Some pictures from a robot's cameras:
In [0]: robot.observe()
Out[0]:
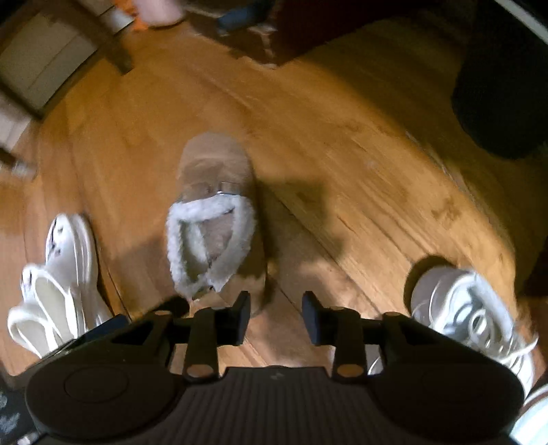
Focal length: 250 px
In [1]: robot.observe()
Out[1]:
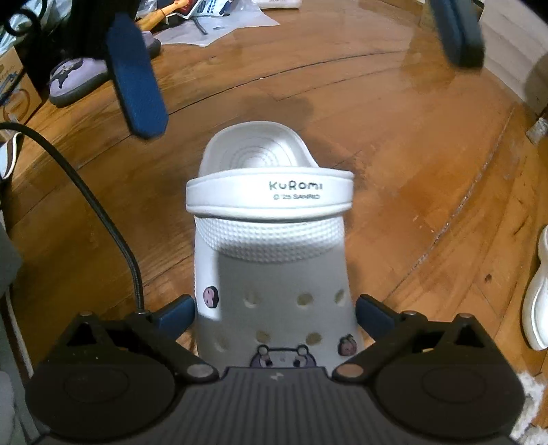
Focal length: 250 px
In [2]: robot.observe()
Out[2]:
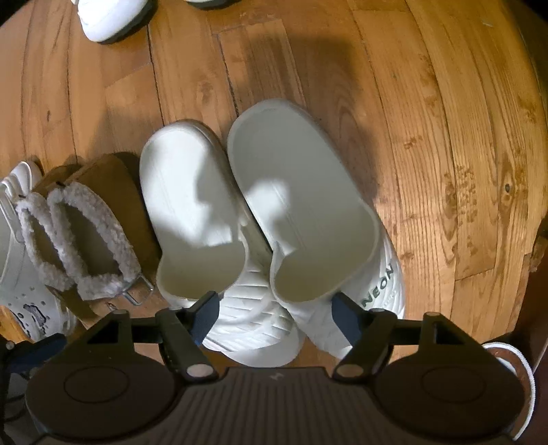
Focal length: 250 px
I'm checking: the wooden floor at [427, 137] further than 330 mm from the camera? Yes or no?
No
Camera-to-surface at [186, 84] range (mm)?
205
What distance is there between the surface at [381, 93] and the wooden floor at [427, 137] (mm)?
61
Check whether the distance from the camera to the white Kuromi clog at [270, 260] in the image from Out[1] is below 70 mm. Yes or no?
No
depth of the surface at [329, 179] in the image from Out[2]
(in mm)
196
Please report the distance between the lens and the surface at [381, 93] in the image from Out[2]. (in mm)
193
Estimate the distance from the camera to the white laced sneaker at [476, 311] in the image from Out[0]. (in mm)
211
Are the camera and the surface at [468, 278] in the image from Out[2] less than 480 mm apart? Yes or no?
Yes
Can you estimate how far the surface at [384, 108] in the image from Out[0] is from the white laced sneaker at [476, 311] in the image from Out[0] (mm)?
311
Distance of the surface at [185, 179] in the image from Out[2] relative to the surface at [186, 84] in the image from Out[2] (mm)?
100
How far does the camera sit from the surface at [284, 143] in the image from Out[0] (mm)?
347
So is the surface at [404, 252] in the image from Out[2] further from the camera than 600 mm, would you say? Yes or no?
No
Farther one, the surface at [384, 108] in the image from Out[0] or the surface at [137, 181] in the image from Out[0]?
surface at [137, 181] in the image from Out[0]
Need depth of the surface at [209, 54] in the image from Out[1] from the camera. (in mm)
350
